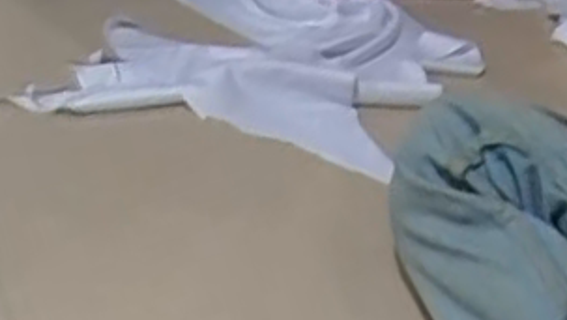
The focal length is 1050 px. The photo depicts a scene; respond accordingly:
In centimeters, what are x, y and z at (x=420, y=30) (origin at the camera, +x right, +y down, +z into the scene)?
(12.2, -11.4, 94.0)

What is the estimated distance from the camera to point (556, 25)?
3.251 ft

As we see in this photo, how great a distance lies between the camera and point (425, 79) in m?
0.88

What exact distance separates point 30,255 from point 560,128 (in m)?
0.34

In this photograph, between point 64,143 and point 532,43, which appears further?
point 532,43

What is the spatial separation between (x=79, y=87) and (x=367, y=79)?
22.5 centimetres

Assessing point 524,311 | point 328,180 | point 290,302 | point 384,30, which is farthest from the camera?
point 384,30

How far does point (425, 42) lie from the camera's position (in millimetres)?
930

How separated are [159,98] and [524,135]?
316 millimetres

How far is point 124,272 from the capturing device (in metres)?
0.67

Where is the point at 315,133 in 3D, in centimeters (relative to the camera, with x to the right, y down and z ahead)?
(2.5, -2.0, 80.8)

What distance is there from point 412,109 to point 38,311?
34.8 cm

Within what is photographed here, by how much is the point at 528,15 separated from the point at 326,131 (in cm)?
30.2

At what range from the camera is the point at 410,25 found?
3.084 feet

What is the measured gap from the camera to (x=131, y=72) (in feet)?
2.74

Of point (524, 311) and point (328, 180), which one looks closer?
point (524, 311)

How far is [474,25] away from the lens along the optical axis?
0.97 meters

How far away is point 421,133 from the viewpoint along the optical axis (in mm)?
632

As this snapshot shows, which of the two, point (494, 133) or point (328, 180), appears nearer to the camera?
point (494, 133)

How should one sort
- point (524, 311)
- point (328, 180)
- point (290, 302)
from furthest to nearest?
point (328, 180) → point (290, 302) → point (524, 311)

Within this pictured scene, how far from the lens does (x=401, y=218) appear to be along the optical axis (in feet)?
2.08

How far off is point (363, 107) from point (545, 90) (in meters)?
0.17

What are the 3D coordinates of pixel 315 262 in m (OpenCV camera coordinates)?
(0.021, 0.068, 0.689)
